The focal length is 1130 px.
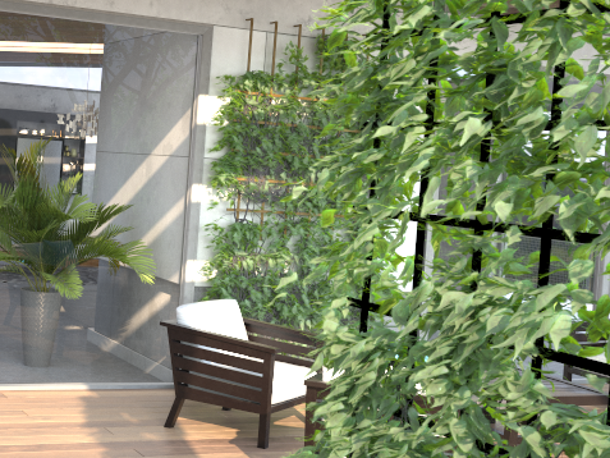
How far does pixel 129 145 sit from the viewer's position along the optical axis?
7952 mm

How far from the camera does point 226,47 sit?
8242 millimetres

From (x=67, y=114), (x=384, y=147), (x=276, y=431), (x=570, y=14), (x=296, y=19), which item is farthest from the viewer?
(x=296, y=19)

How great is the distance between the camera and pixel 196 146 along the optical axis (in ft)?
26.8

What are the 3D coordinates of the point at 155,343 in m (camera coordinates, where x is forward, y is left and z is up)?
(8.18, 1.08, -0.83)

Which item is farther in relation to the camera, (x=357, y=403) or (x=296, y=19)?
(x=296, y=19)

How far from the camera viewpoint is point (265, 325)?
750 cm

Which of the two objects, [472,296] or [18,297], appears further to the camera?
[18,297]

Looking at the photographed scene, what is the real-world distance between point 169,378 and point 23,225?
1581mm

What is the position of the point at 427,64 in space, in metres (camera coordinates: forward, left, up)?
(2.53, -0.27, 0.36)

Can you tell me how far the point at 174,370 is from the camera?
697cm

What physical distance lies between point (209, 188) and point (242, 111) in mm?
612

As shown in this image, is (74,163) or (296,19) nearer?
(74,163)

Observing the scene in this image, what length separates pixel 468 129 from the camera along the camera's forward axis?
224cm

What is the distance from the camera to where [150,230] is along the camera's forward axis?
8.08 m

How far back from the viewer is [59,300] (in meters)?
7.78

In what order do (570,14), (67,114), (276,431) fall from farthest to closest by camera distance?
(67,114)
(276,431)
(570,14)

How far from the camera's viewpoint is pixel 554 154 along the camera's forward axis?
210cm

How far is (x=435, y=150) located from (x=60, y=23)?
5.68m

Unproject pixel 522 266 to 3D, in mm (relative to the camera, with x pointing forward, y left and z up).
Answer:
(2315, -426, -73)

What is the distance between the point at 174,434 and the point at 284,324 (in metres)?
1.83

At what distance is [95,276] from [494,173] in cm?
588

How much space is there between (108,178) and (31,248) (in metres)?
0.74
